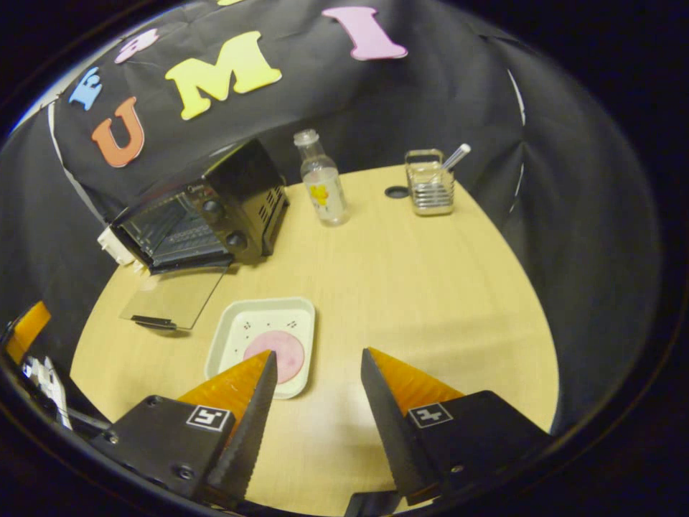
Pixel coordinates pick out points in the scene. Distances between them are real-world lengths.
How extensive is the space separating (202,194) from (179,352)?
278 millimetres

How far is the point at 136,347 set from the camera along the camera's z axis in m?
0.282

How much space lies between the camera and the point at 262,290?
0.323 metres

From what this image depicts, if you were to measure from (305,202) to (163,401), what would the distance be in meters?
0.490

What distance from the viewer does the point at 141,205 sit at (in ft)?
0.954

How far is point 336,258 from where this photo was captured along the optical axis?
33.7 centimetres

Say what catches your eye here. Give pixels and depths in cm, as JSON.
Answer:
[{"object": "pink food", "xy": [282, 353], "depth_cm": 23.6}]

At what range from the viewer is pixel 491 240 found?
29.5 centimetres

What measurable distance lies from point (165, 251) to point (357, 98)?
64.8cm

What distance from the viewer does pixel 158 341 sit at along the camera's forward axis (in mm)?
288

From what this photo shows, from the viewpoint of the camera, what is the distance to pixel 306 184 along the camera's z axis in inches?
13.51

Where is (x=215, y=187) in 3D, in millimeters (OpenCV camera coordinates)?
(-169, -112, 259)

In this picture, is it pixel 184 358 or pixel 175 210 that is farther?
pixel 175 210

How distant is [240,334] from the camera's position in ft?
0.876

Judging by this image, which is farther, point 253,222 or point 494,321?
point 253,222

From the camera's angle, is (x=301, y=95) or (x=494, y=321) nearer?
(x=494, y=321)

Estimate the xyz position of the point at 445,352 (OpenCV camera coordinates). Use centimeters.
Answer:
(10.6, 10.6, 20.0)

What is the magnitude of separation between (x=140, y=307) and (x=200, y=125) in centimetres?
61.2
